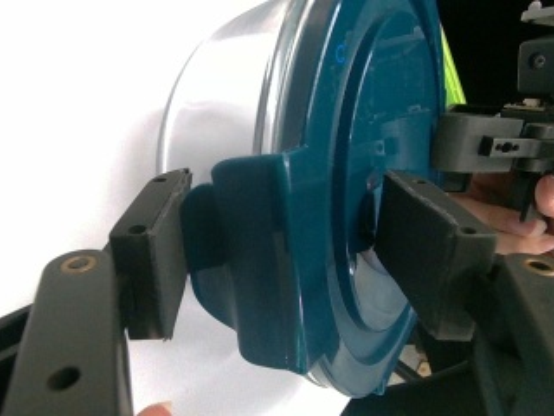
Operator: please estimate depth for the point at (276,215)
Measure in mm.
Robot: 81 millimetres
Operator: How far from the point at (300,23) is the point at (276,215), in mm?
Robot: 48 millimetres
Operator: Say whether the point at (28,363) sits closer to the lens than the point at (397,80) does. True or false?
Robot: true
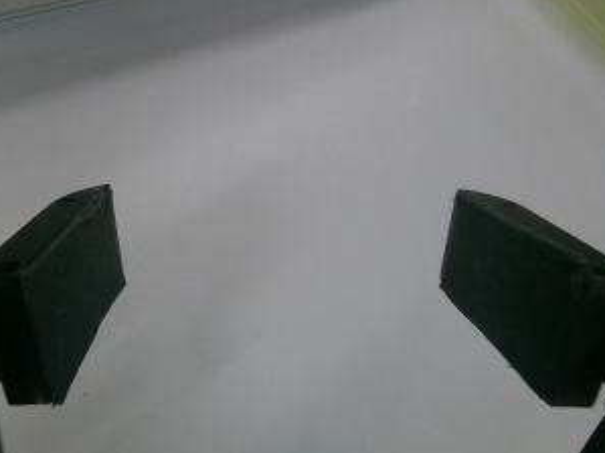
Operator: please estimate depth for the point at (589,31)
Measure in mm.
Robot: 385 millimetres
Operator: How far from the point at (239,229) is the point at (344,363), in mm?
Robot: 69 millimetres
Operator: Say whether the point at (23,191) sits closer to the lens than the point at (344,363) does. True or false?
Robot: true
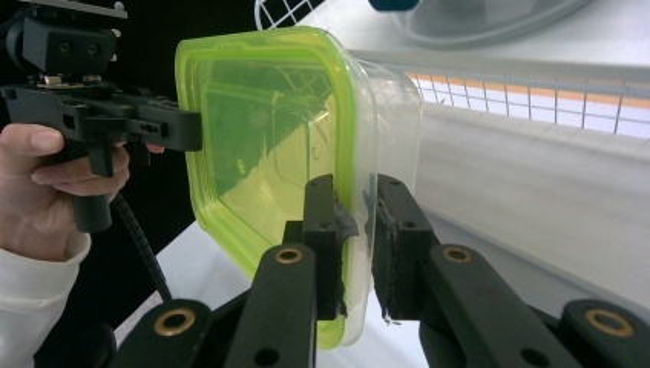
Operator: please estimate depth for the point at (560,282)
Measure in mm.
Robot: 271 millimetres
Operator: How far from the point at (520,71) is the point at (163,221), in mm?
Robot: 1385 millimetres
Operator: Say whether the point at (571,296) sits closer to the lens than the point at (71,94) does. True or false?
Robot: false
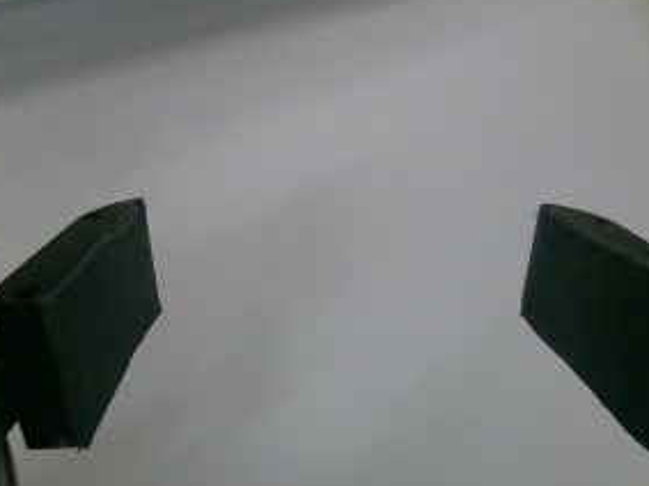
Operator: please estimate depth for the point at (597,482)
Measure in mm.
Robot: 183 millimetres
Operator: How far from the point at (475,443) is the point at (42,10), in mm?
Robot: 226 millimetres
Operator: Say whether the point at (475,443) sits closer to the lens than the point at (134,448) does. True or false?
Robot: false
